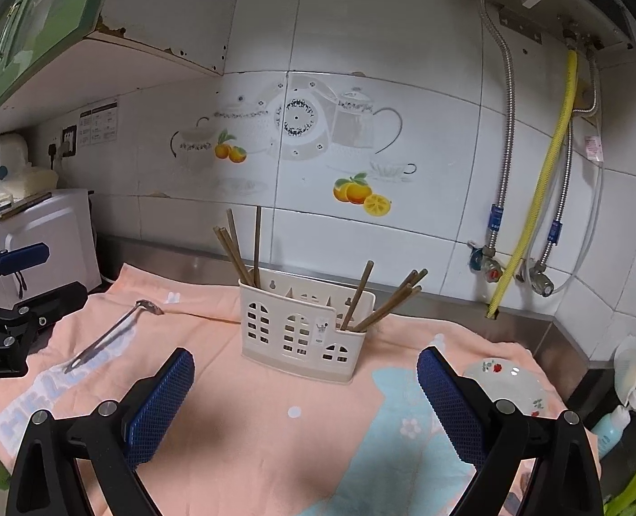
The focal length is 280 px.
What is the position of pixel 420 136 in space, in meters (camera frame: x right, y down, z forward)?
(0.168, -0.200, 0.403)

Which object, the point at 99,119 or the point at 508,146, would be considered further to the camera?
the point at 99,119

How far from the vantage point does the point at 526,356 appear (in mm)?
422

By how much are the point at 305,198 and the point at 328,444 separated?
385 millimetres

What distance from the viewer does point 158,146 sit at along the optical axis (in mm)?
470

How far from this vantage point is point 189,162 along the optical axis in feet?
1.56

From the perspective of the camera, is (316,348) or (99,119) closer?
(316,348)

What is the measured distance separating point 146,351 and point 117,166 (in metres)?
0.43

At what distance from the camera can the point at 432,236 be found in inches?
18.11

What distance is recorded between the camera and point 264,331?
40.5 centimetres

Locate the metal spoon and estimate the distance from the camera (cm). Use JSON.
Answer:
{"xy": [147, 308], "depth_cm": 46.0}

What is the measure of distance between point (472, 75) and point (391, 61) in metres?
0.14

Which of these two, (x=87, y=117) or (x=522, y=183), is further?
(x=87, y=117)

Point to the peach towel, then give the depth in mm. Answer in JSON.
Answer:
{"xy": [260, 439], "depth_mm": 295}

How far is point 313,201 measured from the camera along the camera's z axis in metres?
0.47

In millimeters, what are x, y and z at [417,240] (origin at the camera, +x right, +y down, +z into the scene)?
(174, -31, 467)

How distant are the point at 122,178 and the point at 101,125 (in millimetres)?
163

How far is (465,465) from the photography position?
264 mm

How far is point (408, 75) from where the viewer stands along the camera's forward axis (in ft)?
1.21

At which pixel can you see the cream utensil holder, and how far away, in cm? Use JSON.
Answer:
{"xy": [305, 326], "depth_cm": 37.9}
